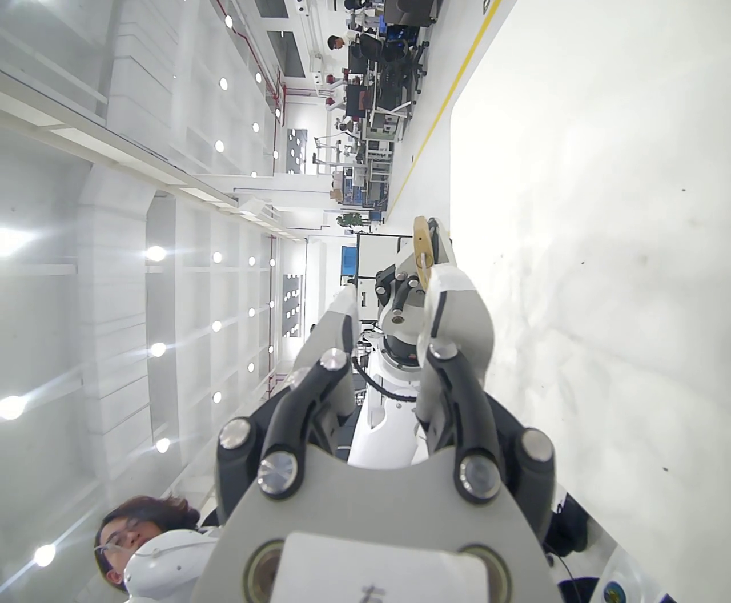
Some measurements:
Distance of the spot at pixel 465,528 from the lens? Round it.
2 inches
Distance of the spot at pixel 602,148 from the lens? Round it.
8 inches
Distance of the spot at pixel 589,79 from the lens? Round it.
9 inches
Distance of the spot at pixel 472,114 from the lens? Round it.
19 inches
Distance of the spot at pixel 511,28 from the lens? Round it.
14 inches
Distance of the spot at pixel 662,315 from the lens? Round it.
7 inches
